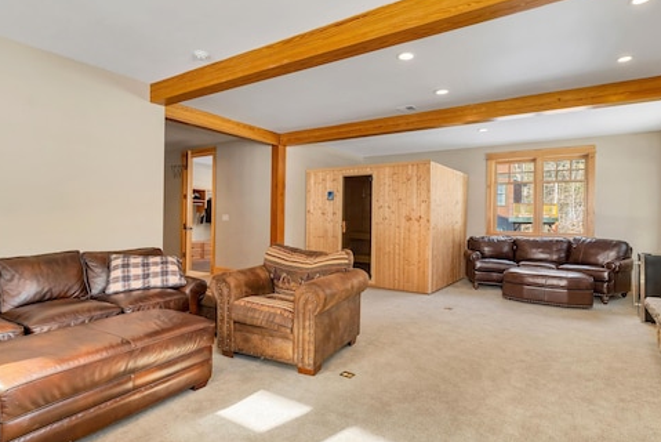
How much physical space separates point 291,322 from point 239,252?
4.54m

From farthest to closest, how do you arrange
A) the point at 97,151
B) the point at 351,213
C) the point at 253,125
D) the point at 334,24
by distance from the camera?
the point at 351,213 > the point at 253,125 > the point at 97,151 > the point at 334,24

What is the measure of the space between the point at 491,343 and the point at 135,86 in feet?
15.1

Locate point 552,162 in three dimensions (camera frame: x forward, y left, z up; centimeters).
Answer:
(681, -412, 110)

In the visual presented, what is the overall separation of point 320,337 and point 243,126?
4013 mm

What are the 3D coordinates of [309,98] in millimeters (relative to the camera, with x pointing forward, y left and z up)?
(4656, 255, 1536)

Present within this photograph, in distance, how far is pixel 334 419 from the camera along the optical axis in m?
2.25

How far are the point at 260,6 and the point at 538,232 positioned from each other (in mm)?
6387

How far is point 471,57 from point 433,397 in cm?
283

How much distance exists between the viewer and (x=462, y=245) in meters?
7.21

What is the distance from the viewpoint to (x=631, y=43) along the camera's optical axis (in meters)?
2.97

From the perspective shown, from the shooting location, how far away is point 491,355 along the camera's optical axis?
326cm

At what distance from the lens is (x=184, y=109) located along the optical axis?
4.91 m

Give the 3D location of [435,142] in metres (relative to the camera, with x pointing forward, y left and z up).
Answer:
(7.18, -2.04, 1.52)

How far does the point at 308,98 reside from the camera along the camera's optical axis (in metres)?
4.66

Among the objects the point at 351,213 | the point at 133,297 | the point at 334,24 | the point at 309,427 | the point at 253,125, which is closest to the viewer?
the point at 309,427

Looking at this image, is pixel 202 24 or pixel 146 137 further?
pixel 146 137

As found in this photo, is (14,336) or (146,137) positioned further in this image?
(146,137)

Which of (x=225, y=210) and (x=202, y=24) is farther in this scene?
(x=225, y=210)

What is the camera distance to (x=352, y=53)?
2872mm

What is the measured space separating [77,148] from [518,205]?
7.04 metres

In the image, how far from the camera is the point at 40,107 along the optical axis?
3.49m

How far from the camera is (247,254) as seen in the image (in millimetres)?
7082
